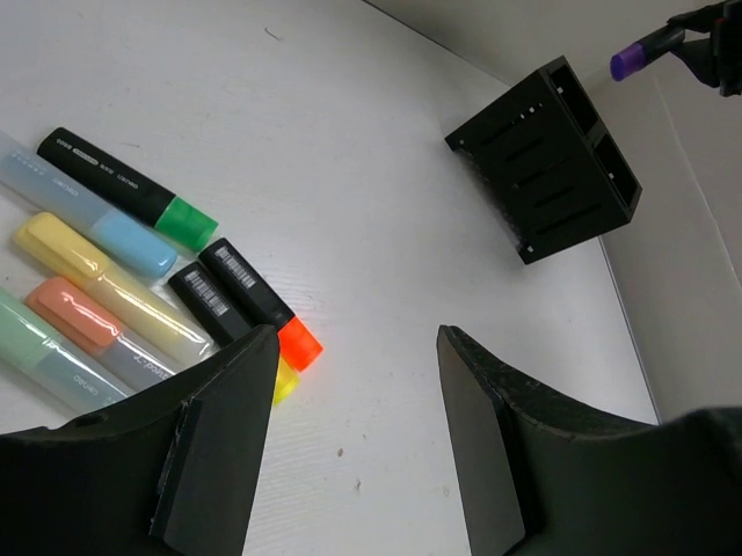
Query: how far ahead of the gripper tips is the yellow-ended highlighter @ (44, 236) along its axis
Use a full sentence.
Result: In the pointing direction, the distance still to close between the jaws and the yellow-ended highlighter @ (44, 236) is 86 mm.
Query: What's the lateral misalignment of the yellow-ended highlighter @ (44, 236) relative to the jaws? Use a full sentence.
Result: Measured left/right from the fingertips, the yellow-ended highlighter @ (44, 236) sits 166 mm to the left.
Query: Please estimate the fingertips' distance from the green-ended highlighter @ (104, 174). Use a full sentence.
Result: From the end effector fingertips to the green-ended highlighter @ (104, 174) it is 211 mm.
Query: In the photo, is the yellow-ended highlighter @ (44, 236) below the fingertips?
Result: No.
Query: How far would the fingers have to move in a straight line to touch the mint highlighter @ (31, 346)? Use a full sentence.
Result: From the end effector fingertips to the mint highlighter @ (31, 346) it is 175 mm.
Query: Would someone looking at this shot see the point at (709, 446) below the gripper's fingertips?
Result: Yes.
